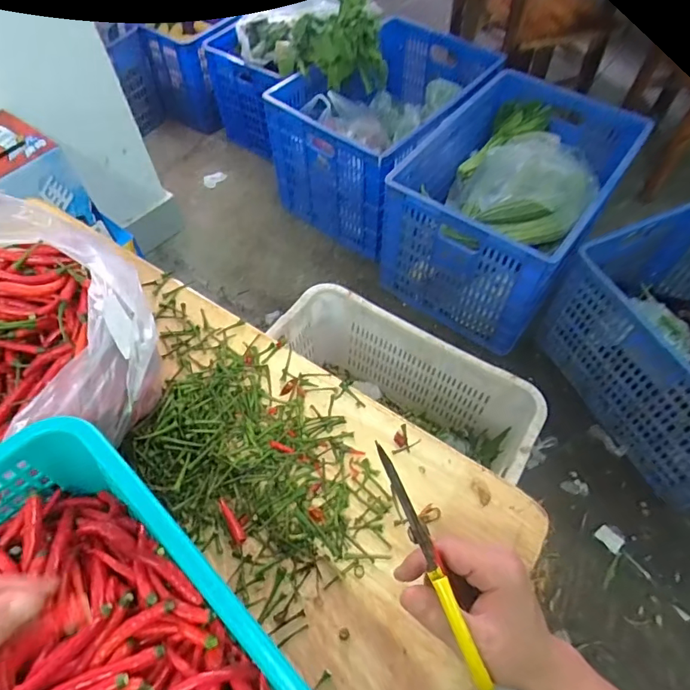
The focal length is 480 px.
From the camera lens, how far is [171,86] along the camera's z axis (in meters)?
1.887

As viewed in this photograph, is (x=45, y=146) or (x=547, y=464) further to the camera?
(x=547, y=464)

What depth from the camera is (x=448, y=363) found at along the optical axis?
1112mm

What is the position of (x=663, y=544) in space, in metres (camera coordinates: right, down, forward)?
(0.730, 0.457, 1.105)

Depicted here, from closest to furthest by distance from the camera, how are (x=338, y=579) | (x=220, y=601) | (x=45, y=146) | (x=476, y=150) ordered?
(x=220, y=601), (x=338, y=579), (x=45, y=146), (x=476, y=150)

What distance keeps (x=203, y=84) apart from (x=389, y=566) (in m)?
1.968

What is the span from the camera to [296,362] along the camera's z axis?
0.523 meters

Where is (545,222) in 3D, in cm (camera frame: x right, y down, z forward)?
(52.8, -32.2, 126.7)

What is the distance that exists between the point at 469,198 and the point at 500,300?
35.6 centimetres

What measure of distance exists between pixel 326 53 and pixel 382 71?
0.210 m

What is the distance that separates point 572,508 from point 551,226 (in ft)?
2.334

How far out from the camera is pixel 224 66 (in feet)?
5.621

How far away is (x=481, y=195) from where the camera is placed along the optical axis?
1378mm

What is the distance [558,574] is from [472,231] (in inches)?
31.69

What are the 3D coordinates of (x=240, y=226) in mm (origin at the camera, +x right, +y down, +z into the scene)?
(-377, -426, 1730)

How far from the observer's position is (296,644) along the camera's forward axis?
1.258 ft

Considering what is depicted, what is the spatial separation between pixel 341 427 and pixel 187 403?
0.510ft

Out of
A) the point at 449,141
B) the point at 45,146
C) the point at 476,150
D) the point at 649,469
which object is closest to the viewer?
the point at 45,146

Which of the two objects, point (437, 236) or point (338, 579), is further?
point (437, 236)

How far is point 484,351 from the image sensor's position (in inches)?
58.30

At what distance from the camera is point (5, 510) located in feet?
1.233

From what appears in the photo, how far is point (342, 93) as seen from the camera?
153.9 cm

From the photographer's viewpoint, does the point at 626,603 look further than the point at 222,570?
Yes
